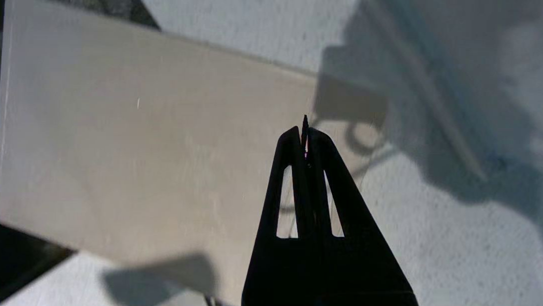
Which of the two, the spot at pixel (145,265) or the spot at pixel (172,3), is further from the camera?
a. the spot at pixel (145,265)
b. the spot at pixel (172,3)
a
Tell me the distance between the camera and the spot at pixel (531,292).
a. 0.444 m
b. 0.283 m
b
The spot at pixel (172,3) from the spot at pixel (145,265), distance?
a. 0.264 m
b. 0.512 m
a
